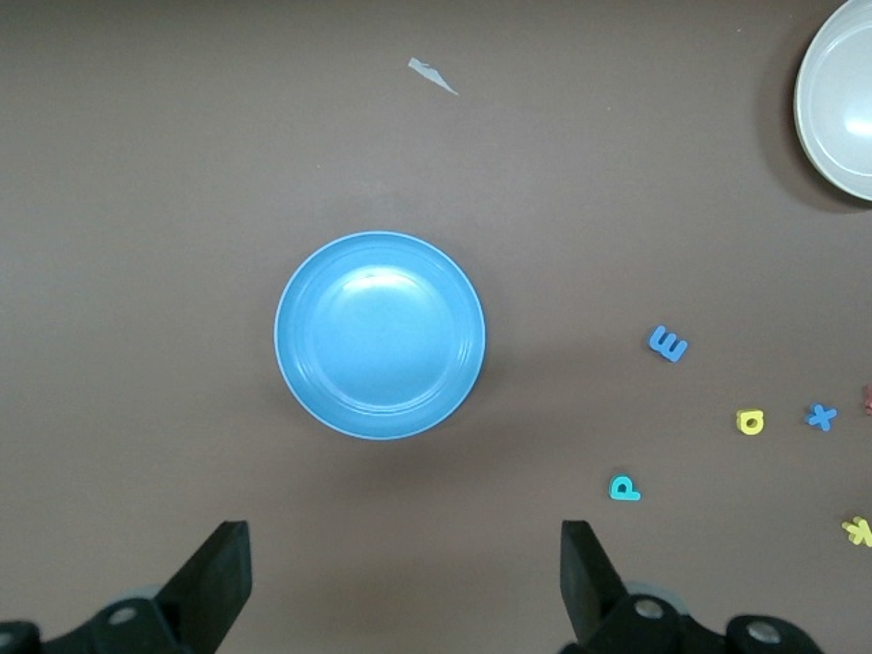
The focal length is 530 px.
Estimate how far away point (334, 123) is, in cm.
49.4
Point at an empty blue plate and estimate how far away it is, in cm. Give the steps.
Location: (379, 334)
Opposite edges: (274, 335), (485, 335)
Size in pixels = 485 − 274 = 211 px
Actual size ≈ 19.6 cm
Depth = focal length × actual size ÷ size in pixels = 530 × 19.6 ÷ 211 = 49.2 cm
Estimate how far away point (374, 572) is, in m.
0.547
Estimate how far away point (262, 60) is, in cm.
48.5
